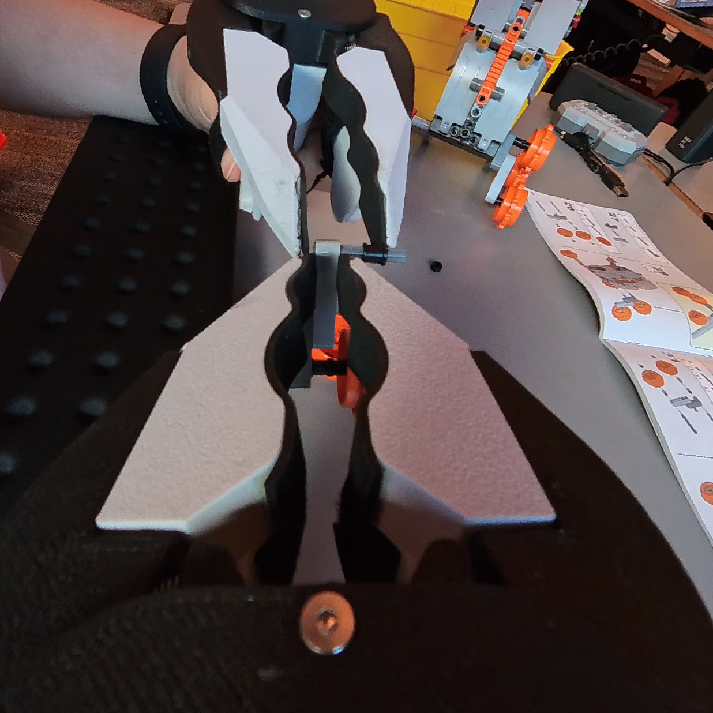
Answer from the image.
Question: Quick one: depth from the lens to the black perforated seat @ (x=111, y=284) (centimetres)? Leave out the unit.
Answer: 20.8

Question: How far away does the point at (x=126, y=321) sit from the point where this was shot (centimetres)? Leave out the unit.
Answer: 19.9

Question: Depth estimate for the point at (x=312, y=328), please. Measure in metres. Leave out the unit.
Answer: 0.155

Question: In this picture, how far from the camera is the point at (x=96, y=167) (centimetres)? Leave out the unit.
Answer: 25.4

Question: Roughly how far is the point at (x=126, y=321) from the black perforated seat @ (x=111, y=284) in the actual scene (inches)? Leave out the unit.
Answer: 0.9

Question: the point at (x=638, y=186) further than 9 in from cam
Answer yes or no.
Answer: Yes

